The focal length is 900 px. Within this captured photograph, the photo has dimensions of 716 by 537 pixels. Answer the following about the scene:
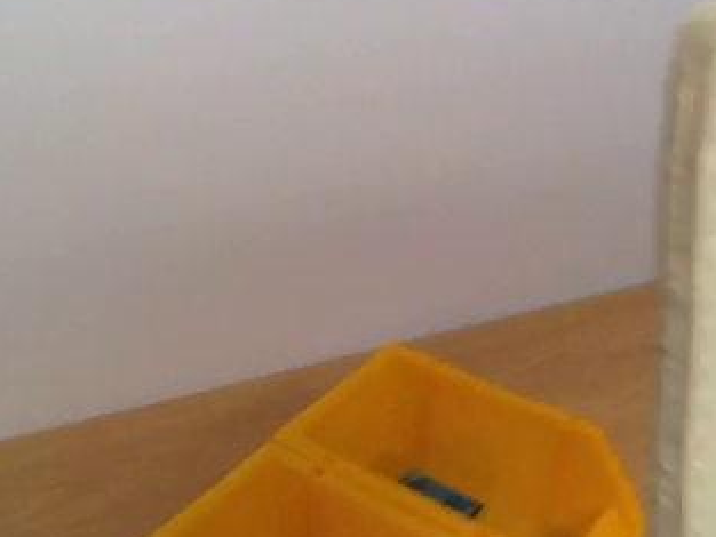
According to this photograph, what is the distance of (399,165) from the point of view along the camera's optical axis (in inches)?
24.38

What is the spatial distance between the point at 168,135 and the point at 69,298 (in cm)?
11.6

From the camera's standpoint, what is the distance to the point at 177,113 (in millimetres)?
524

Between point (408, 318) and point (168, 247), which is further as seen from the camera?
point (408, 318)

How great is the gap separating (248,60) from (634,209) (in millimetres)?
385

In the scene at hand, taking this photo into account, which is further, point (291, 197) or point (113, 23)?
point (291, 197)

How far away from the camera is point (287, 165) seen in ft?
1.89

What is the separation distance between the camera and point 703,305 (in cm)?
7.7

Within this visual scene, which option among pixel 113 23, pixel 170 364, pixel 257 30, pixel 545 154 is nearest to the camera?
pixel 113 23

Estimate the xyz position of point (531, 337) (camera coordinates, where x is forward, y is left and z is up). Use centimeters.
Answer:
(71.3, -14.0, -5.5)

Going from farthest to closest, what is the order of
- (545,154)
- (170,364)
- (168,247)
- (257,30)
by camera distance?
(545,154), (170,364), (168,247), (257,30)

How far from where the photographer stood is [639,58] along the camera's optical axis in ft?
2.23

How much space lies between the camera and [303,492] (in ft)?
1.49

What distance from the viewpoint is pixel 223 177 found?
0.56m

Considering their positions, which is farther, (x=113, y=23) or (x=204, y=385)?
(x=204, y=385)

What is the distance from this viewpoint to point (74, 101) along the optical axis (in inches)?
19.41

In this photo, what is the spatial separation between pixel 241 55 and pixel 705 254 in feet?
1.56

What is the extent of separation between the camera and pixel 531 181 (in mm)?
686

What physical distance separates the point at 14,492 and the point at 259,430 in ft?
0.50

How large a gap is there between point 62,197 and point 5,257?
47 mm

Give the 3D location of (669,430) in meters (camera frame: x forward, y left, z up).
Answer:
(0.079, -0.028, -0.015)

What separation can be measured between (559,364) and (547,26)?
0.824ft

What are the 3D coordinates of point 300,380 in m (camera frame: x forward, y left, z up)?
(0.646, 0.041, -0.081)
